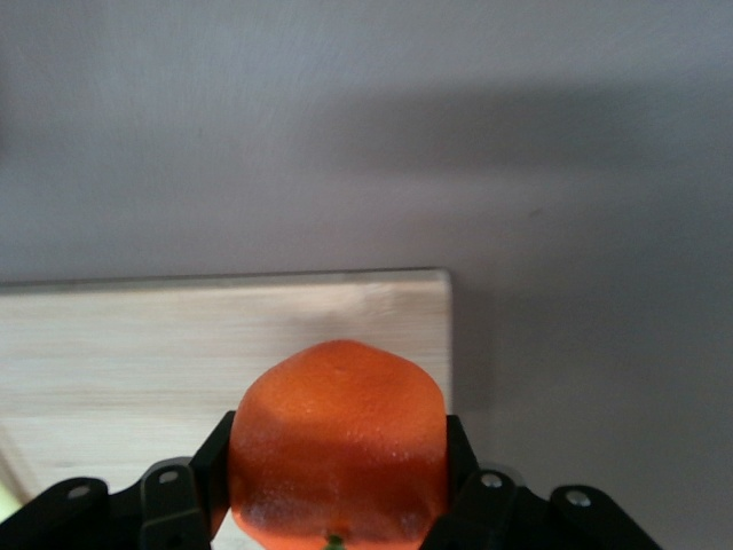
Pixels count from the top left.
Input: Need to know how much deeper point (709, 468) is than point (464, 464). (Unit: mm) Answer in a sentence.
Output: The extra depth of point (709, 468) over point (464, 464) is 122 millimeters.
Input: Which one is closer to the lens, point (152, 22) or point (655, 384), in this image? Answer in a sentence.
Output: Of point (152, 22) and point (655, 384), the lower depth value goes to point (152, 22).
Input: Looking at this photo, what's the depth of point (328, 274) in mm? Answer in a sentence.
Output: The camera sees point (328, 274) at a depth of 212 millimeters.
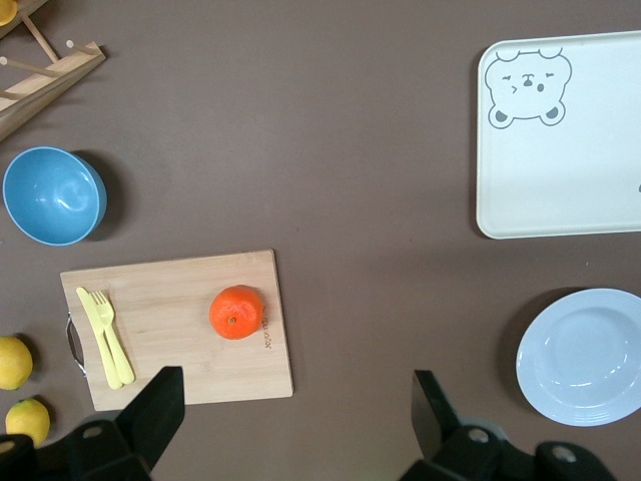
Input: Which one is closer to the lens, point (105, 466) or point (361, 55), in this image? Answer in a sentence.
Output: Of point (105, 466) and point (361, 55), the lower depth value goes to point (105, 466).
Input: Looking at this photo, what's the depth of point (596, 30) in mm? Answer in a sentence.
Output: The camera sees point (596, 30) at a depth of 512 millimeters.
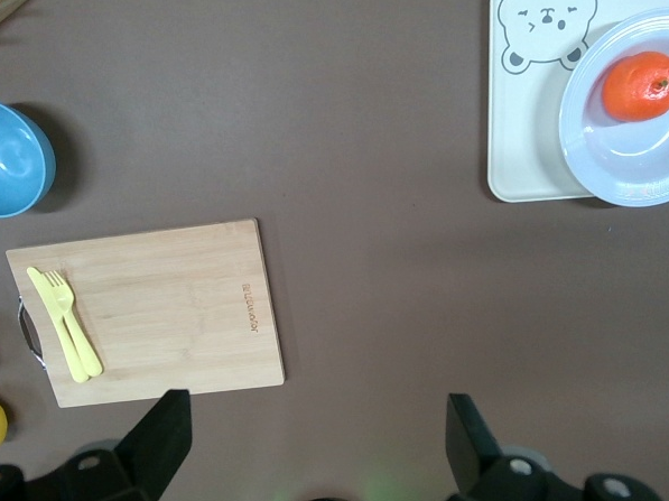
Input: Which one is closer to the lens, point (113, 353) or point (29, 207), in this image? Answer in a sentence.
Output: Of point (113, 353) and point (29, 207), the lower depth value goes to point (29, 207).
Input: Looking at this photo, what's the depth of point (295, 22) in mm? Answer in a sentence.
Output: The camera sees point (295, 22) at a depth of 509 millimeters.
